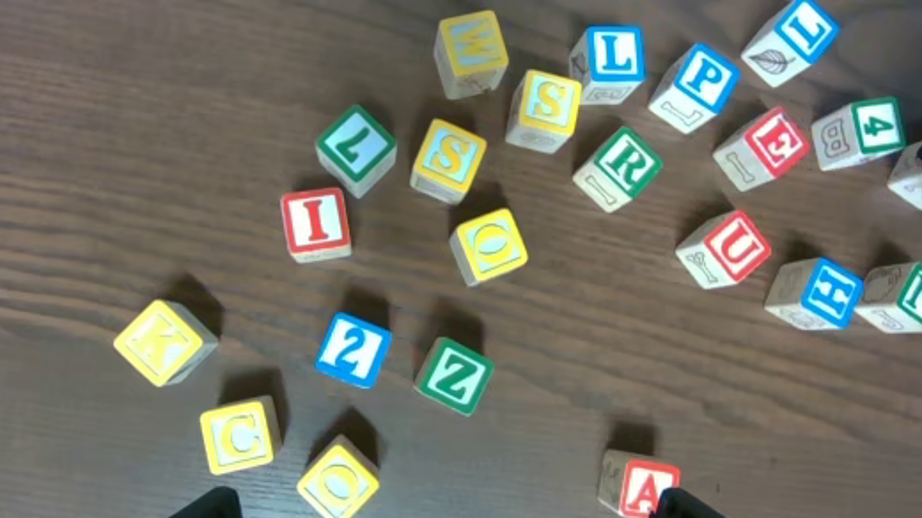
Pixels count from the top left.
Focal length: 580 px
From the image, the width of the yellow cube at (337, 486) is estimated at 1.3 inches.
The yellow block at (451, 151) measures 1.2 inches across.
Straight-line distance, the yellow cube at (337, 486) to the green block at (456, 373): 3.1 inches.
The green block at (456, 373) has a width of 1.2 inches.
